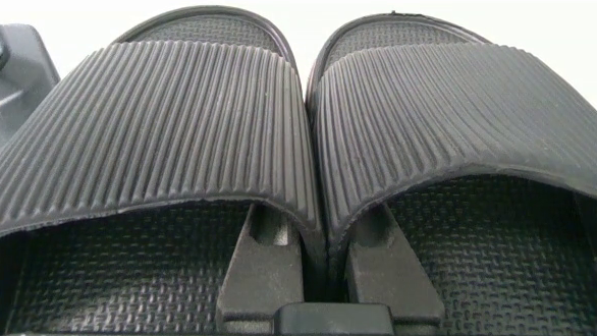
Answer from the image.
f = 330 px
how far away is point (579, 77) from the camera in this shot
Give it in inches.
12.2 in
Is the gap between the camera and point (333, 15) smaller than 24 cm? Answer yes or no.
No
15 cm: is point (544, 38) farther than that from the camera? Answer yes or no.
Yes
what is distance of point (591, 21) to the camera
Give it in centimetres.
33.7 cm
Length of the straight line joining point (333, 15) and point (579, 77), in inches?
9.6 in
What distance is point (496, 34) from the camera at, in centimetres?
34.4 cm
